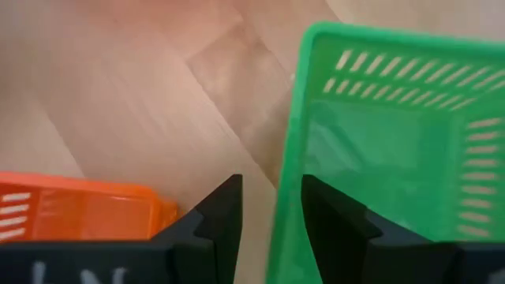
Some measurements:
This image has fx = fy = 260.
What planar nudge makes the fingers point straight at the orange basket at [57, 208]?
13.2cm left; 3.8cm down.
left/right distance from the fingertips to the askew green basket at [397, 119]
7.7cm right.
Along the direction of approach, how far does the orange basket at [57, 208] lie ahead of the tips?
3.6cm.
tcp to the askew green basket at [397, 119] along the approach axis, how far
5.3cm.
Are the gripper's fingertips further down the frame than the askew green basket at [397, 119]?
Yes.
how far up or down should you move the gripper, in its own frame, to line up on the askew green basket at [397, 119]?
1.5cm up.
